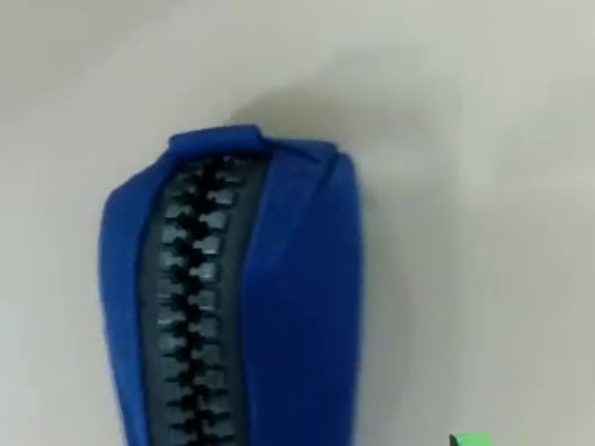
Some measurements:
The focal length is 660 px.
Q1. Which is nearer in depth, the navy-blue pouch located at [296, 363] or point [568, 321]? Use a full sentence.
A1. Comparing the navy-blue pouch located at [296, 363] and point [568, 321], the smaller distance from the camera belongs to the navy-blue pouch located at [296, 363].

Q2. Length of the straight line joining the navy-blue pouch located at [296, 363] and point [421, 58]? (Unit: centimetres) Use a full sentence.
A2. Going straight from the navy-blue pouch located at [296, 363] to point [421, 58] covers 13.5 centimetres.

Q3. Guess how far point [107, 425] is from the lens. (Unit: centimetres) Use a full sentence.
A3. The camera is separated from point [107, 425] by 30.8 centimetres.

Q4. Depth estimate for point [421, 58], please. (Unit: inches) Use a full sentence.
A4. From where the picture was taken, point [421, 58] is about 10.4 inches away.

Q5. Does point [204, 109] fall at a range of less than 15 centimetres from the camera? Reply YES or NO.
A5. NO

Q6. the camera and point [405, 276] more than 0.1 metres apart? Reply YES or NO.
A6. YES

